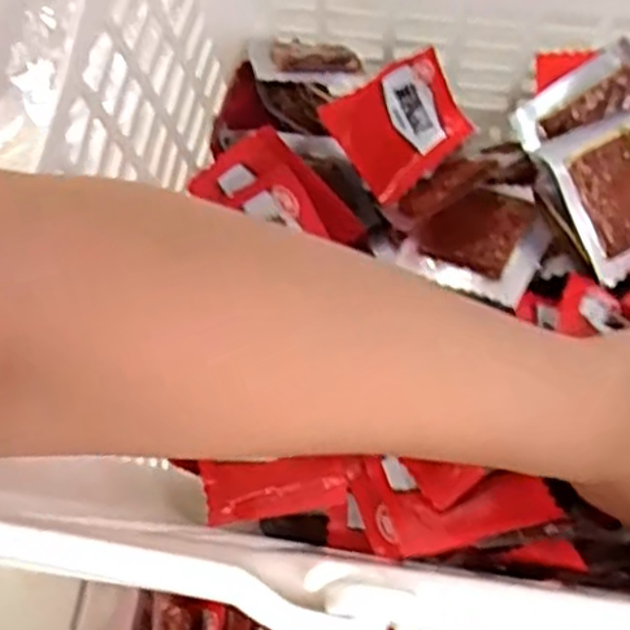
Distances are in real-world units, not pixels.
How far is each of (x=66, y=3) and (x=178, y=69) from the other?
3.65 inches

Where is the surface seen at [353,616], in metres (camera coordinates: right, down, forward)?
(0.009, 0.066, 0.189)

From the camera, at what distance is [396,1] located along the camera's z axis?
0.41m

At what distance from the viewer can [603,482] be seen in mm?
310

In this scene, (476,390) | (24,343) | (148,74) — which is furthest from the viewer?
(148,74)

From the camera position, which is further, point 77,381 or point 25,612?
point 25,612

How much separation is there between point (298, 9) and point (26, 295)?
29.8cm

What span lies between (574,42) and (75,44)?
0.24 m

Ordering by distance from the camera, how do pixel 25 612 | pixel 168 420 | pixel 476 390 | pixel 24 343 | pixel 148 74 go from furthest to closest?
pixel 25 612 → pixel 148 74 → pixel 476 390 → pixel 168 420 → pixel 24 343

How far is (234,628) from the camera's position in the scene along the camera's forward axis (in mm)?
318

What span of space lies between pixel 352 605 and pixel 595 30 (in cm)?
32.1

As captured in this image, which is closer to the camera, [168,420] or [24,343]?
[24,343]

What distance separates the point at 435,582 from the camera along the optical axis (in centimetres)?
19.9

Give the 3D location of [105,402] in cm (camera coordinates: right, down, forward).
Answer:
(-4.6, 1.9, 19.0)

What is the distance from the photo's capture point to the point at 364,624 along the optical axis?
0.618ft

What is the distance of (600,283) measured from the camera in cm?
39.2

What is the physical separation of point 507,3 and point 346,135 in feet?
0.32

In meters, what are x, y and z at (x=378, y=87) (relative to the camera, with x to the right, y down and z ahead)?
(0.028, -0.101, 0.388)

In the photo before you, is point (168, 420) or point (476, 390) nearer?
point (168, 420)

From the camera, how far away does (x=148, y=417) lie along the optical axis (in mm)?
201

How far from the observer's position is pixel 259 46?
1.431ft

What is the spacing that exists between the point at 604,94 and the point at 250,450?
276 mm

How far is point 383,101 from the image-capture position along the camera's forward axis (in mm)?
394
